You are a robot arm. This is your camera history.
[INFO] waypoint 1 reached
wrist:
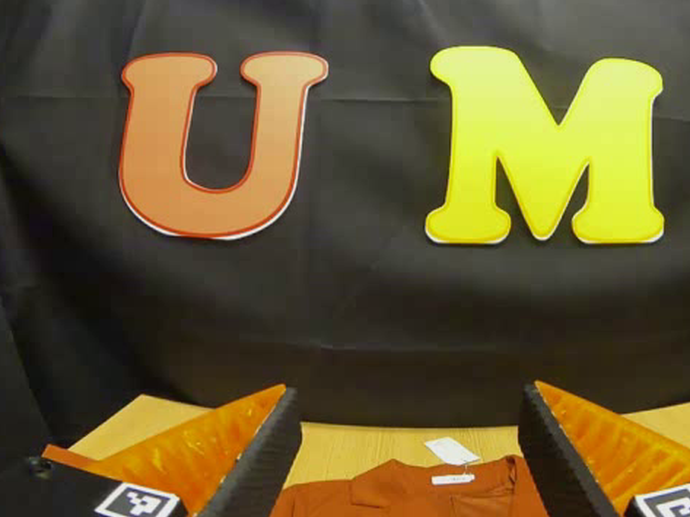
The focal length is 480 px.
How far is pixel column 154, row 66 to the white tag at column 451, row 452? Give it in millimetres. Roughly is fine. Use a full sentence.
In the real scene, pixel column 154, row 66 and the white tag at column 451, row 452 are separated by 791 millimetres, point to point.
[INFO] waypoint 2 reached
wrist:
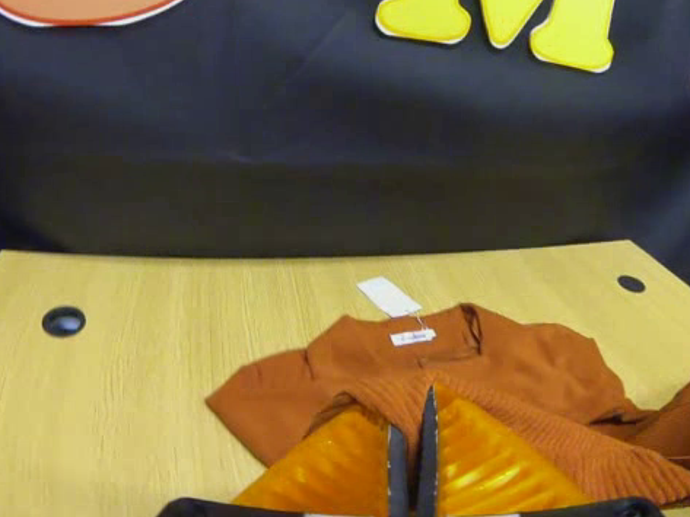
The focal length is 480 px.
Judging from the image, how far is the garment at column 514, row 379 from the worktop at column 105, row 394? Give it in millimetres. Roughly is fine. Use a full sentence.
Between the garment at column 514, row 379 and the worktop at column 105, row 394, the distance is 415 millimetres.
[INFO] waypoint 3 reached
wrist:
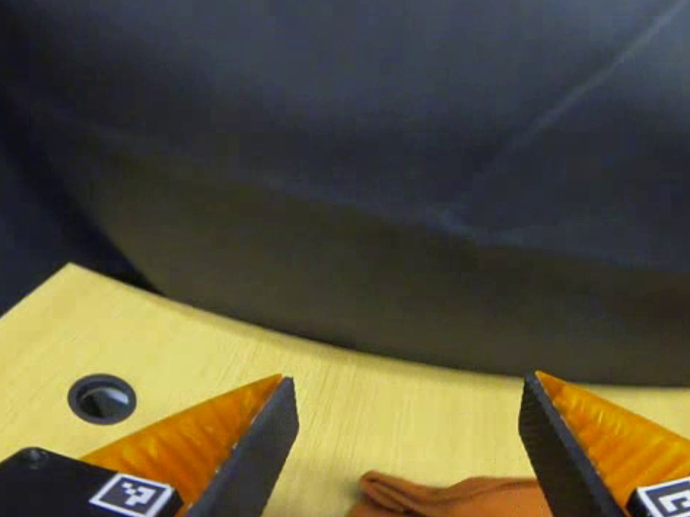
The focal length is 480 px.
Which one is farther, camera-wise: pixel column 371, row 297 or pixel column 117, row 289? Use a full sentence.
Between pixel column 371, row 297 and pixel column 117, row 289, the object deeper in the scene is pixel column 117, row 289.
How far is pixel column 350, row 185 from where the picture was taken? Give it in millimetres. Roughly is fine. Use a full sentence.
Judging by eye, pixel column 350, row 185 is 289 millimetres from the camera.
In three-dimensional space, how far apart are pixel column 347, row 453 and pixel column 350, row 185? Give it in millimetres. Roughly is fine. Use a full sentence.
Pixel column 350, row 185 lies at a distance from pixel column 347, row 453 of about 212 millimetres.
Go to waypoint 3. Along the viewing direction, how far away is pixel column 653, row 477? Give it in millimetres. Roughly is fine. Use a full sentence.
Seen from the camera, pixel column 653, row 477 lies at a depth of 77 millimetres.
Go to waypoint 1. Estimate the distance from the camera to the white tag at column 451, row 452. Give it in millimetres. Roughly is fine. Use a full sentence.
The distance between the lens and the white tag at column 451, row 452 is 622 millimetres.
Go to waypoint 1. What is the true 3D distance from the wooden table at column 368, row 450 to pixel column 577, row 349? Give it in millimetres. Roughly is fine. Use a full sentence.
Taking depth into account, the wooden table at column 368, row 450 and pixel column 577, row 349 are 349 millimetres apart.
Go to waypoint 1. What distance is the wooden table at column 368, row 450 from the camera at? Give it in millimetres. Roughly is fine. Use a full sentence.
From the lens, the wooden table at column 368, row 450 is about 637 millimetres away.
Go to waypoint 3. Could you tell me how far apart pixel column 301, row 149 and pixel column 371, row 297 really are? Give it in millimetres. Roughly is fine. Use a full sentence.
The real-world distance between pixel column 301, row 149 and pixel column 371, row 297 is approximately 142 millimetres.
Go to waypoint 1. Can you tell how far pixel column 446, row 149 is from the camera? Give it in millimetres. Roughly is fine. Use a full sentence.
Pixel column 446, row 149 has a depth from the camera of 593 millimetres.
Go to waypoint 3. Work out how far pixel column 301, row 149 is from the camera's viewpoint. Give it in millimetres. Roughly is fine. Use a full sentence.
The distance between the lens and pixel column 301, row 149 is 280 millimetres.
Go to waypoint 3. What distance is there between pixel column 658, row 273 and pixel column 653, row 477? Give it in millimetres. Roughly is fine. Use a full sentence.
The segment joining pixel column 658, row 273 and pixel column 653, row 477 has a length of 259 millimetres.
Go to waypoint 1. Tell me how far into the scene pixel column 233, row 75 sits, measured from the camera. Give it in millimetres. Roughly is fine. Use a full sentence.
The distance between the lens and pixel column 233, row 75 is 619 millimetres.
